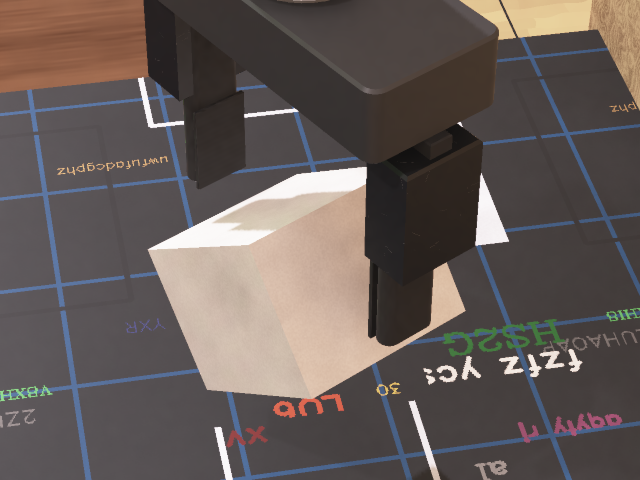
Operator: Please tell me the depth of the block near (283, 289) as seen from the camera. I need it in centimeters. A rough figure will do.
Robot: Depth: 65 cm.
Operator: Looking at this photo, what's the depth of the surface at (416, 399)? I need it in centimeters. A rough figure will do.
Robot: The camera is 77 cm from the surface at (416, 399).
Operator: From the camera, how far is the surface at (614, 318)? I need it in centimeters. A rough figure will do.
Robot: That's 80 cm.
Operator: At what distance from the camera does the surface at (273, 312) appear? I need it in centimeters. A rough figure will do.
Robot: About 65 cm from the camera.
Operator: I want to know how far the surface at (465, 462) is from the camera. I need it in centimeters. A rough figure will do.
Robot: 74 cm or so.
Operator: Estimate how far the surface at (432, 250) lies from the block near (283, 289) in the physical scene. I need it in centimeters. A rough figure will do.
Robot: I'd say 6 cm.
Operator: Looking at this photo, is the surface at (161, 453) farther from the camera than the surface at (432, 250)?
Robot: Yes
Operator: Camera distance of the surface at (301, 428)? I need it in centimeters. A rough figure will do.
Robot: 75 cm.
